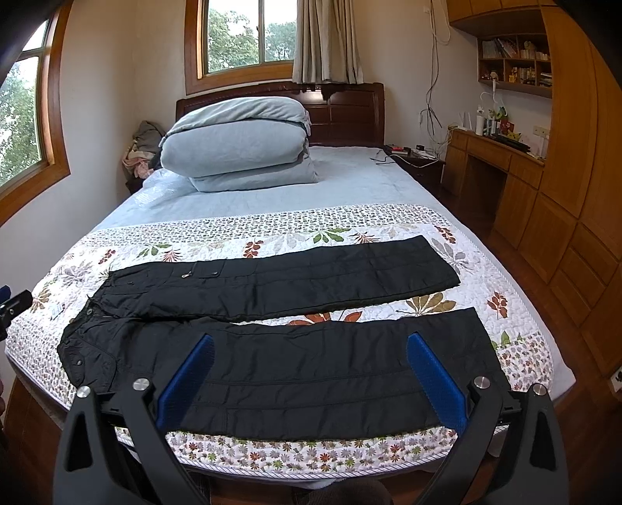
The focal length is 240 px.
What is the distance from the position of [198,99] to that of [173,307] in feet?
7.072

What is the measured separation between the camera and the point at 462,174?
5.931ft

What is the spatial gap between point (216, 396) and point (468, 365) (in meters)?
0.414

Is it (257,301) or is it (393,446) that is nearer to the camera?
(393,446)

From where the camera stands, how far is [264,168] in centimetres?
103.8

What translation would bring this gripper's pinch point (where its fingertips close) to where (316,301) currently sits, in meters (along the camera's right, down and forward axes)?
(0.012, 0.037, 0.345)

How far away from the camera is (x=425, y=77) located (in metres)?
1.569

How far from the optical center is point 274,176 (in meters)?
1.039

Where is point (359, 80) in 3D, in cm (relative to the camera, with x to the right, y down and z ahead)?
(41.9, -156.1, 154.7)

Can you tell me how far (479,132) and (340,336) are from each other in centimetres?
230.1

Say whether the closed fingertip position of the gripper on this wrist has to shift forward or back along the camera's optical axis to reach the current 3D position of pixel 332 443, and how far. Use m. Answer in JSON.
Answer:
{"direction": "forward", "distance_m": 0.126}

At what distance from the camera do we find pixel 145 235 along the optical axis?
2.490ft

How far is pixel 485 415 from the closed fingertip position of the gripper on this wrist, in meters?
0.098

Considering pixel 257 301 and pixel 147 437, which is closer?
pixel 147 437

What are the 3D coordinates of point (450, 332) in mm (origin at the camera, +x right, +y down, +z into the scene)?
(262, 127, 377)

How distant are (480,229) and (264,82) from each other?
89.92 inches

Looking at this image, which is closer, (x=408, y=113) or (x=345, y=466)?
(x=345, y=466)

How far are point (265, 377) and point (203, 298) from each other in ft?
0.813

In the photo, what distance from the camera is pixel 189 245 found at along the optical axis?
0.687 meters

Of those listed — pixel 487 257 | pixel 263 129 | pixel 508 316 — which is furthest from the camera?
pixel 263 129

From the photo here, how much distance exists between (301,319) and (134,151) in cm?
225.3

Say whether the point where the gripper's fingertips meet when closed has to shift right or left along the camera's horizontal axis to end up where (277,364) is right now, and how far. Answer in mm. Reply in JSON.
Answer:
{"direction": "left", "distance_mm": 54}

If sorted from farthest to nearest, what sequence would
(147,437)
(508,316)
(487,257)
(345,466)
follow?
1. (487,257)
2. (508,316)
3. (345,466)
4. (147,437)

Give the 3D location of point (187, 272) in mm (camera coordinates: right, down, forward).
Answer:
(-321, 21, 569)

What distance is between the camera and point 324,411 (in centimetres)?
28.9

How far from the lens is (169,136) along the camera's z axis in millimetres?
915

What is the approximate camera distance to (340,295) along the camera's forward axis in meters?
0.485
